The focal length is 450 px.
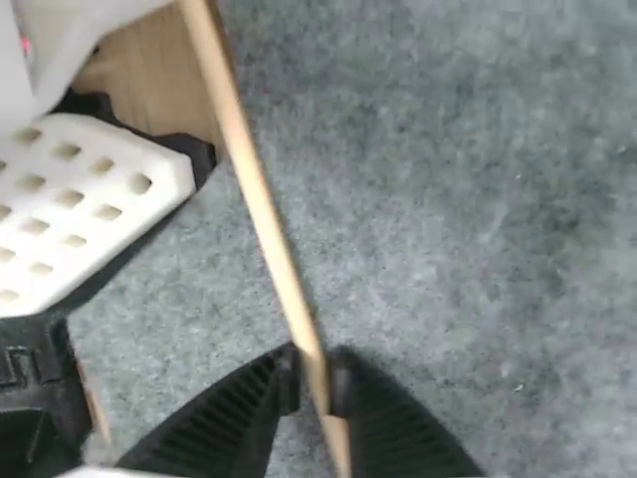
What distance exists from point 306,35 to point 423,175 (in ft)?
0.139

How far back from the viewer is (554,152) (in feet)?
0.359

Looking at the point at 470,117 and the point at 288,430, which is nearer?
the point at 470,117

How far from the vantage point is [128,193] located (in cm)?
11.5

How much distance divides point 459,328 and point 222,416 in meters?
0.069

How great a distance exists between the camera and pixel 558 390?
0.135 metres

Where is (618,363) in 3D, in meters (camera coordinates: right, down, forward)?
(0.085, 0.036, 0.132)

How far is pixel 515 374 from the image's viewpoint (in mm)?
133

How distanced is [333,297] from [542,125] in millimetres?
67

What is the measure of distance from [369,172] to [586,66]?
0.178 ft

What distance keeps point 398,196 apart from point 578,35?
5.3cm

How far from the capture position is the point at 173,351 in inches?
5.48

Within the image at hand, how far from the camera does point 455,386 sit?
0.438 feet

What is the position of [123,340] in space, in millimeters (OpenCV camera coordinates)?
(-62, 31, 137)

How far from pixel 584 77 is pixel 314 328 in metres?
0.091

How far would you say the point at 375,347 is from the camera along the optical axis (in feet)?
0.423

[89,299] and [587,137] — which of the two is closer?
[587,137]

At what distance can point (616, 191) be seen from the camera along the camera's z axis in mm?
113

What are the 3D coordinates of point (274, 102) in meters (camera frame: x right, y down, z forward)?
(-0.013, -0.032, 0.105)

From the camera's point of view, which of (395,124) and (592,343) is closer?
(395,124)

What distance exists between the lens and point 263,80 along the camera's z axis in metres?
0.103
